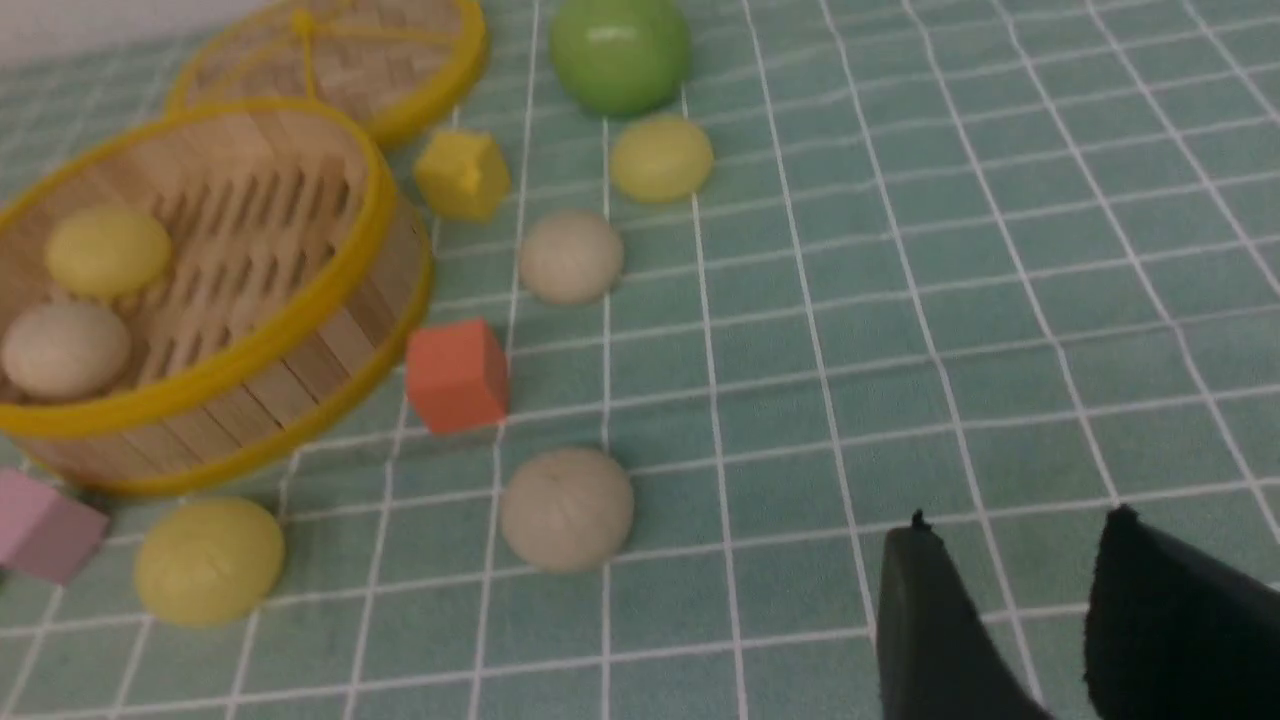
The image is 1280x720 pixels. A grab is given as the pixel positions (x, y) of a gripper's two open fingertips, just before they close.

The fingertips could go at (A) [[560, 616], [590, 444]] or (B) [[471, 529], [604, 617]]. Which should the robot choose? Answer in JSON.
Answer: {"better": "A", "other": "slips"}

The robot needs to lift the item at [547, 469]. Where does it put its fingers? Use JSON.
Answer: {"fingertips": [[490, 570], [658, 480]]}

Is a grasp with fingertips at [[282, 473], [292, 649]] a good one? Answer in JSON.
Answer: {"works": false, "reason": "slips"}

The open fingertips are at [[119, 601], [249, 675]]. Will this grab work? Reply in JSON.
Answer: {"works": false, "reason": "slips"}

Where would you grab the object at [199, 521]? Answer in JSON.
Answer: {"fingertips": [[154, 652], [300, 505]]}

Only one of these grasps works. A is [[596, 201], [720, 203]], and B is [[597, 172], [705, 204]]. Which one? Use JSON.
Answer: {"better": "B", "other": "slips"}

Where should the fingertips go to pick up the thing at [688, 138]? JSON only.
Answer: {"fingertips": [[605, 176], [726, 174]]}

